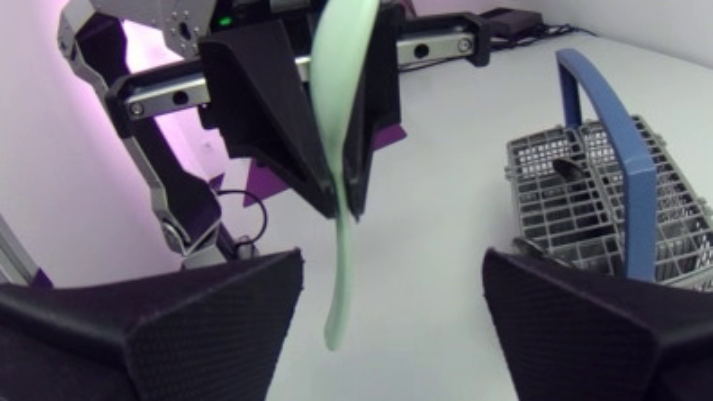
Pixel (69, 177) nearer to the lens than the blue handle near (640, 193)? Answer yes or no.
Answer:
No.
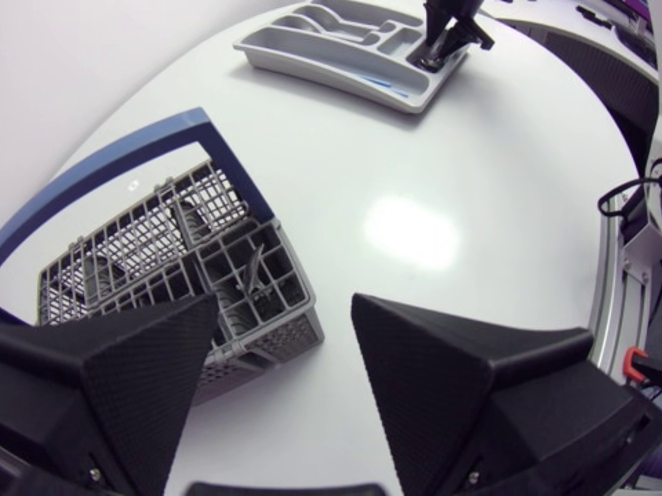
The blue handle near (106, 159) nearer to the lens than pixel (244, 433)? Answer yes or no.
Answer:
Yes.
